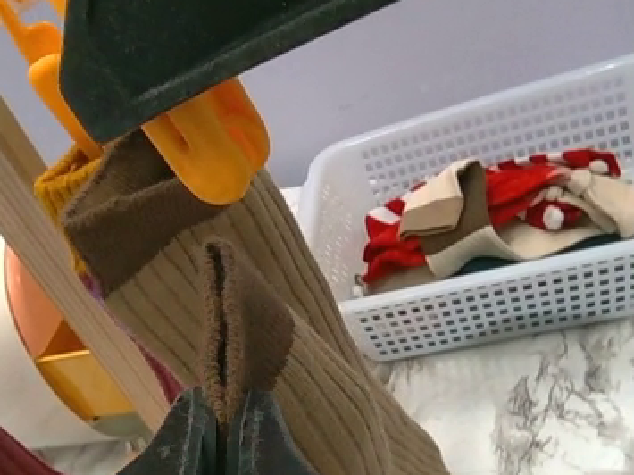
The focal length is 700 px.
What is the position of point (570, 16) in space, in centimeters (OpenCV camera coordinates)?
(24.1, -20.9, 71.7)

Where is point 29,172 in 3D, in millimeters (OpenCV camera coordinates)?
(-134, -30, 320)

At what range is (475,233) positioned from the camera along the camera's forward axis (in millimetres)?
598

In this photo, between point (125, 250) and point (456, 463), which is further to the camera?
point (456, 463)

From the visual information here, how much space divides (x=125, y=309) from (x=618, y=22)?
66.7 centimetres

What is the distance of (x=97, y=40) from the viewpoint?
0.374ft

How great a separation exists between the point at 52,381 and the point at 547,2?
0.572 metres

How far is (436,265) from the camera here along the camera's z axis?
626 mm

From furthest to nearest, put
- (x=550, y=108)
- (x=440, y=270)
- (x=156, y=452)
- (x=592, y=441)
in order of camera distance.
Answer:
(x=550, y=108) > (x=440, y=270) > (x=592, y=441) > (x=156, y=452)

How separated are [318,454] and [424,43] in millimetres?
675

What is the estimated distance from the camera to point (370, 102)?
0.858 meters

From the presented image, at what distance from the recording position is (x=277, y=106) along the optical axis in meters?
0.905

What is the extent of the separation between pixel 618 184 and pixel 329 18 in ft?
1.942

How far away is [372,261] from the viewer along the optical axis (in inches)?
24.79

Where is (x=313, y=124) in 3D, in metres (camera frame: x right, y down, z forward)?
(-0.006, -0.140, 0.905)

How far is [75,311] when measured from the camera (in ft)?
1.197

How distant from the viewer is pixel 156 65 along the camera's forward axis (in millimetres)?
115

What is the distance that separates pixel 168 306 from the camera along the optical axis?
0.168 m

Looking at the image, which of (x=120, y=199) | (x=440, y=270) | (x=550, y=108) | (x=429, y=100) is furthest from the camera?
(x=429, y=100)

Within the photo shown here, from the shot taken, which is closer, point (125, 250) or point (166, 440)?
point (166, 440)

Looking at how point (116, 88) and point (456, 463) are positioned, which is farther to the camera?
point (456, 463)

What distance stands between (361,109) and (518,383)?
0.423 metres

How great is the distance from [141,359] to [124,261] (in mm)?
232
